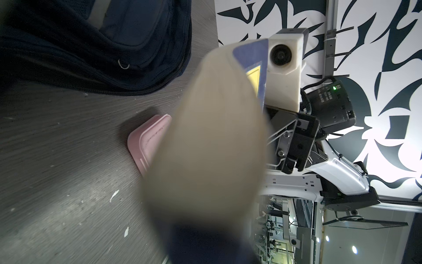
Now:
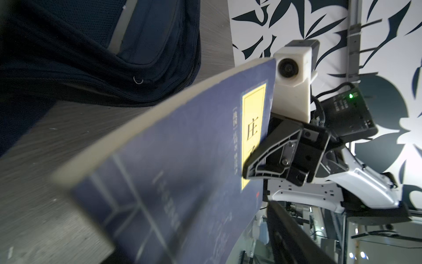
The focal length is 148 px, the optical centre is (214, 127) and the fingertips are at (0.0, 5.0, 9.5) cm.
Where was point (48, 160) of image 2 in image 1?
[2, 159]
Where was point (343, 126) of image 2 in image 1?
[326, 117]
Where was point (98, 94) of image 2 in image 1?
[75, 77]
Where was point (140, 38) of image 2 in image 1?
[126, 15]
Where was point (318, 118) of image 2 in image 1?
[305, 110]
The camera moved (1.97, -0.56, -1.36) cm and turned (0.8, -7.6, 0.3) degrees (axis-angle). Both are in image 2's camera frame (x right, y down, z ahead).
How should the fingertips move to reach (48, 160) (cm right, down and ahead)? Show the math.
Match in image 1: (2, 159)
Lens distortion: small
Without the rotation = (2, 159) rotated by (-0.8, 7.6, -0.3) degrees = (52, 157)
Shift in x = 52 - 48 = 4 px, too small to triangulate
Depth ≈ 15.0 cm
Right of the camera ≈ -16.9 cm
Down from the camera ≈ 3.1 cm
From the fingertips = (right, down, depth) - fingertips = (-16.9, 3.1, 15.0) - (0.0, 5.0, 9.5) = (-16.9, -1.9, 5.5) cm
If I closed now, would that point be between the fingertips? no
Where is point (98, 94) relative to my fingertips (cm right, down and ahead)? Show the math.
Match in image 1: (75, 77)
Lens distortion: small
Without the rotation = (75, 77) rotated by (-0.8, 7.6, -0.3) degrees = (108, 85)
Shift in x = 108 - 98 = 10 px
Pixels from centre = 108 - 214 = -106 px
Depth = (focal length × move right - pixels from centre × move ahead) / shift = (148 × 1.97 - (-106) × (-1.36)) / 10 = (291.56 - 144.16) / 10 = 147.4 / 10 = 14.7 cm
Right of the camera ≈ -11.6 cm
Down from the camera ≈ -3.1 cm
From the fingertips = (right, down, depth) - fingertips = (-11.6, -3.1, 14.7) - (0.0, 5.0, 9.5) = (-11.6, -8.1, 5.2) cm
If I closed now, would that point be between the fingertips? no
